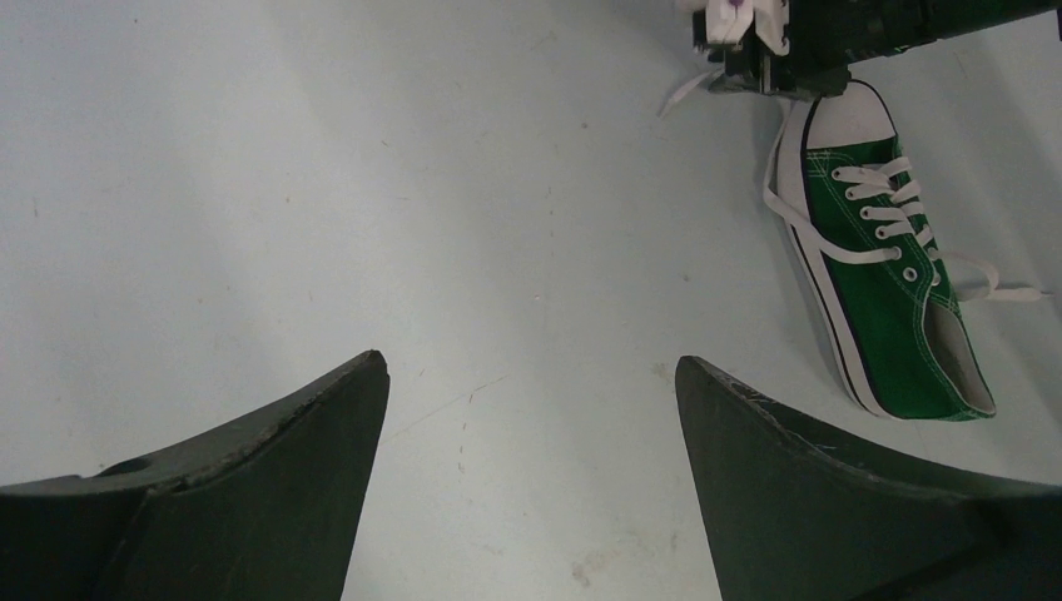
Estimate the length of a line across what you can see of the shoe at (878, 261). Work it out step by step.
Physical span: about 23.0 cm
Endpoints: (778, 140), (995, 403)
Apparent span = sqrt((995 - 778)^2 + (403 - 140)^2) = 341 px
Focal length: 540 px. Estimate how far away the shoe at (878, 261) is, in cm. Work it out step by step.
Depth = focal length * physical span / apparent span = 540 * 23.0 / 341 = 36.4 cm
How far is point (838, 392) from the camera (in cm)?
41.4
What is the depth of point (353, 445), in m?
0.124
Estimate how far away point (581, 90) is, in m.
0.403
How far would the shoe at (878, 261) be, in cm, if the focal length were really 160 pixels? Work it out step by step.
Depth = focal length * physical span / apparent span = 160 * 23.0 / 341 = 10.8 cm
